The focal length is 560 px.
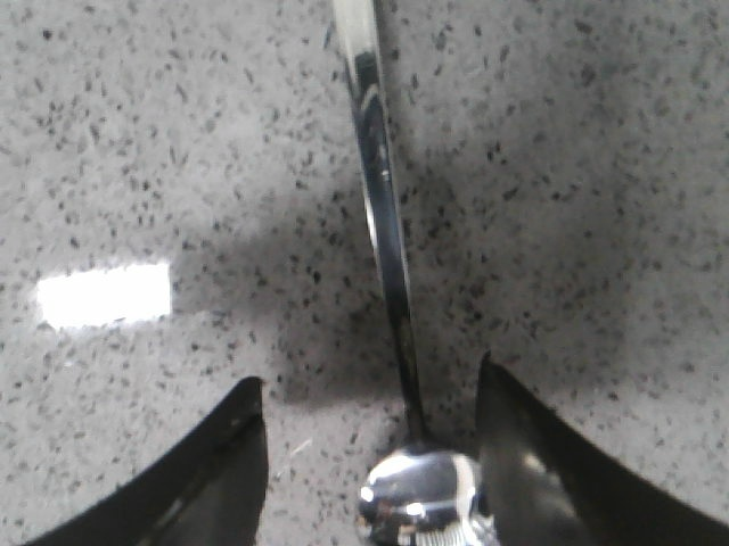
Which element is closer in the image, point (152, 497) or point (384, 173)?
point (152, 497)

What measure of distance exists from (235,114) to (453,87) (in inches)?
1.84

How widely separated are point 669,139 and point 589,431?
0.235 ft

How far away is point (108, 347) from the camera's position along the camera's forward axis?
13.4 centimetres

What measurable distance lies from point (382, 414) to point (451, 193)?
57 mm

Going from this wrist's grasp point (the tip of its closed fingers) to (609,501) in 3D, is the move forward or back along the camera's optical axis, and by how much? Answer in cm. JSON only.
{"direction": "back", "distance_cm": 4.8}

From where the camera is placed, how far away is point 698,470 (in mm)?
143

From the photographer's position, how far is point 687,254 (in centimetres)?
12.8

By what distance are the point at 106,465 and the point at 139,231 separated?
6.2 centimetres

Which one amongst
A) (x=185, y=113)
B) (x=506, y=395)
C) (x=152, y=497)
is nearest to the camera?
(x=152, y=497)

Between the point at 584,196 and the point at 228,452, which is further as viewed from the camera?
the point at 584,196

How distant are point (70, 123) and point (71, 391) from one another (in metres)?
0.064

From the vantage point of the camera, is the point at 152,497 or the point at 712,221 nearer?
the point at 152,497

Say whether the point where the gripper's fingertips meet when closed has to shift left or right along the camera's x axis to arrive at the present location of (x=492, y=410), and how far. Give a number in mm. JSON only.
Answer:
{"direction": "right", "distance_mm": 21}

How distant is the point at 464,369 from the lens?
13.5 centimetres

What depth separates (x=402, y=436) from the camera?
14.0 centimetres

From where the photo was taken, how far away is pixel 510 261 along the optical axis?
12.9 centimetres

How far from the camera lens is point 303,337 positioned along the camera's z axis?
0.134 metres

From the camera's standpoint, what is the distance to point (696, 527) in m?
0.062

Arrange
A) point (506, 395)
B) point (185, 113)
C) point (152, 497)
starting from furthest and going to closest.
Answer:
1. point (185, 113)
2. point (506, 395)
3. point (152, 497)

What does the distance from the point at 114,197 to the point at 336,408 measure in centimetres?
7.1

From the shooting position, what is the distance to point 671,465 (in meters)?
0.143

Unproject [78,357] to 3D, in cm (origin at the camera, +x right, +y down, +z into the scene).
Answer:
(-6.7, 2.3, 13.5)

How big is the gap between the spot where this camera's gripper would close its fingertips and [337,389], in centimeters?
2.2

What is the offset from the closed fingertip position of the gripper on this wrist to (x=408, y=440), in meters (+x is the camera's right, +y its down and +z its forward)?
(0.009, 0.013, 0.024)

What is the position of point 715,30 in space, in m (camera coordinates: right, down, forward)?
(0.073, -0.047, 0.116)

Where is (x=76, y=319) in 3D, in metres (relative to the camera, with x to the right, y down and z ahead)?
(-0.066, 0.014, 0.132)
